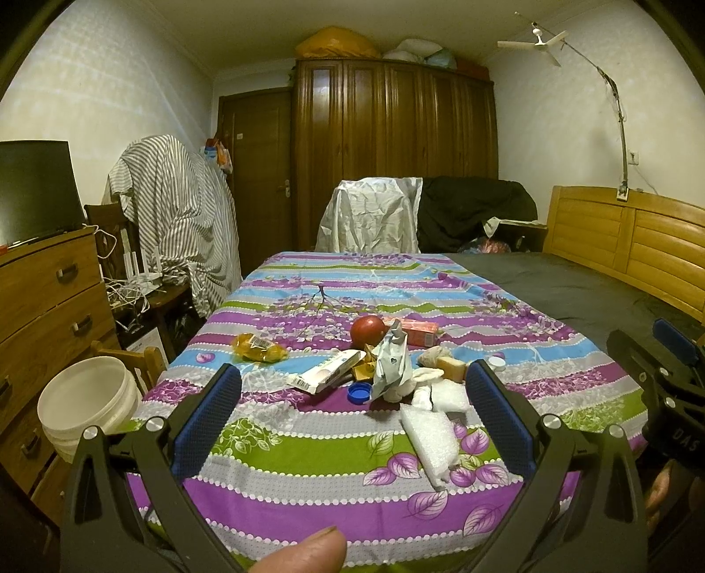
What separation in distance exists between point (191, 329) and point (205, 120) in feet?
7.350

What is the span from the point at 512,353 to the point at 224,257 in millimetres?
1818

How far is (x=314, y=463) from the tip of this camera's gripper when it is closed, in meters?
0.210

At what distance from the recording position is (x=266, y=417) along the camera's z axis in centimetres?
30.9

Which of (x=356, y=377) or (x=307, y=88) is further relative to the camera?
(x=307, y=88)

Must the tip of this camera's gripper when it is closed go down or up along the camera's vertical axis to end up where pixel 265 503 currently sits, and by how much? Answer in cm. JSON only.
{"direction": "down", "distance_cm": 17.8}

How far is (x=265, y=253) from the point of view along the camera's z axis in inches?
105.64

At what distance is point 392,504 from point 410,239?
1702 millimetres

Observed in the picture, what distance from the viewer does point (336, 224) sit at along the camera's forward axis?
1.718 metres

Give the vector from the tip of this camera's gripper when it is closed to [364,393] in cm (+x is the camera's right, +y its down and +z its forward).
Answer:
(1.4, 11.5, 25.7)

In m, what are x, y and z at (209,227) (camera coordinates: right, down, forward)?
(-0.894, -0.403, 1.456)

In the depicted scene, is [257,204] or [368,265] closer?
[368,265]

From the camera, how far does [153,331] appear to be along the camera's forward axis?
3.120 feet

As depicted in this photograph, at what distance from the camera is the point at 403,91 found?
1885mm

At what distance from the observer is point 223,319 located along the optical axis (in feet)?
2.014

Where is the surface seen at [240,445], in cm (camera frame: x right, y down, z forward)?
(-13.6, 18.0, 26.3)

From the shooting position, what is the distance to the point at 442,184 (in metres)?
1.960

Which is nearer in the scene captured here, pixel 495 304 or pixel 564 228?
pixel 495 304

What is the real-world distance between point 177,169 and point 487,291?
1647 millimetres

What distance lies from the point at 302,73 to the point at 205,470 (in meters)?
2.604

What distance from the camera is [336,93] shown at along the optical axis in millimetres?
1842

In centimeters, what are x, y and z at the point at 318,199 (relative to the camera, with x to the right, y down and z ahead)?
(-30.3, -77.3, 213.0)

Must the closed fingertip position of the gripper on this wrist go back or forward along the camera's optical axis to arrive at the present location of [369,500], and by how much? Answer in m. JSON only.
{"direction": "forward", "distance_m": 0.085}

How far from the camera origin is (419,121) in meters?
1.995

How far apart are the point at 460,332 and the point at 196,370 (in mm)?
558

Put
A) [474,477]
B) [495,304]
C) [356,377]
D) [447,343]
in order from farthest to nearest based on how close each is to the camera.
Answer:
[495,304]
[447,343]
[356,377]
[474,477]

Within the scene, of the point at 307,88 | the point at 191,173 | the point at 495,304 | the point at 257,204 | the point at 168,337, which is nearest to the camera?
the point at 495,304
